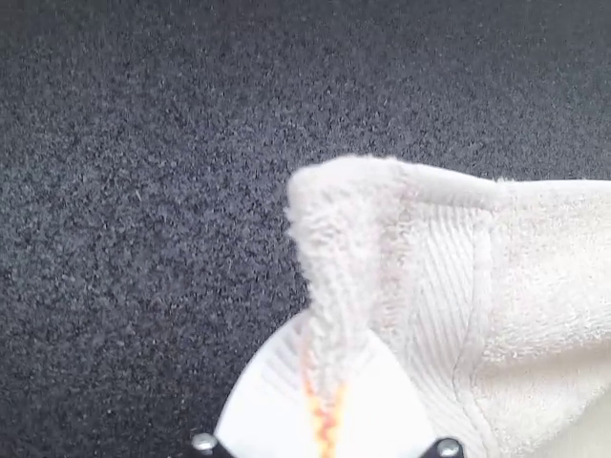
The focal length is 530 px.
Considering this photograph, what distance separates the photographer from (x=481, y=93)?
32.3cm

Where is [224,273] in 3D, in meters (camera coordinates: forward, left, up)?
(0.225, 0.047, -0.015)

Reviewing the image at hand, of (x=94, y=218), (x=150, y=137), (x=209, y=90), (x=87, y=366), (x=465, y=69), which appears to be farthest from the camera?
(x=465, y=69)

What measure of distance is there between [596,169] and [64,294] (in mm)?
348

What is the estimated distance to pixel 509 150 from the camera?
1.023ft

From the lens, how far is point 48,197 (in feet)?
0.685

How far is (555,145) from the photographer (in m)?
0.331

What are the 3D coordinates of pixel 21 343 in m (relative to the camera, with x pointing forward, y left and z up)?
(0.182, 0.133, -0.045)

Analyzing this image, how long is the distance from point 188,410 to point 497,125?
0.249 metres

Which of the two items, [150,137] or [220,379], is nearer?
[220,379]

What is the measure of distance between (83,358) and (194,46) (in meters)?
0.175

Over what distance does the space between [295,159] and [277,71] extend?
57 mm

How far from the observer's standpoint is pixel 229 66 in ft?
0.878

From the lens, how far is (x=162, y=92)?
0.248 meters

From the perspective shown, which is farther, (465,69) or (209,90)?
(465,69)

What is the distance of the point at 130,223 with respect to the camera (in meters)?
0.219

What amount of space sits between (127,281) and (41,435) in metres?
0.082

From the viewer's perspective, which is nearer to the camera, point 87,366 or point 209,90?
point 87,366

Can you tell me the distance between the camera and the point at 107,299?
0.203 meters

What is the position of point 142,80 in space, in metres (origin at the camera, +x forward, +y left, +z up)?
(0.247, 0.099, 0.082)

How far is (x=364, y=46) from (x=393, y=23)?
37 mm

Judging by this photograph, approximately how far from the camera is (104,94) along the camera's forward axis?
0.777 feet

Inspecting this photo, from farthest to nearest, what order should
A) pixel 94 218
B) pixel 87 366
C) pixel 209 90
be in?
pixel 209 90
pixel 94 218
pixel 87 366
